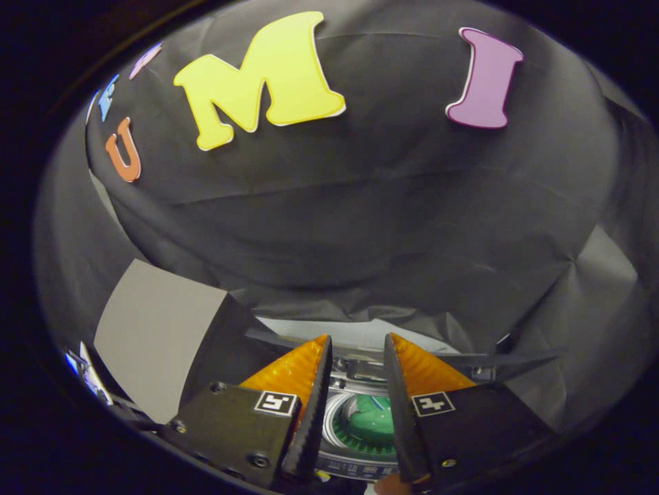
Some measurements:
- In three-dimensional space, how far apart are the pale tabletop @ (352,332) and the creased black cloth wall @ (385,227), in centimeters?
- 89.9 centimetres.
- Is it the point at (311,258) or the point at (206,364) that's closer to the camera?
- The point at (206,364).
- How far is the point at (363,305) from the point at (206,364), in centimeters?
- 93.6 centimetres.
- distance camera the pale tabletop @ (352,332)
Use centimeters.
- 120.4 centimetres.
- What's the depth of the creased black cloth wall @ (385,227) in this frame, in centimeters?
- 56.4 centimetres.
- What is the distance between the point at (379,136) and the point at (419,138), measured point to point, in centimeters?
- 7.7 centimetres.
- How far away does the point at (316,298) sit from the point where this was shot, in centimeters?
- 116.7 centimetres.
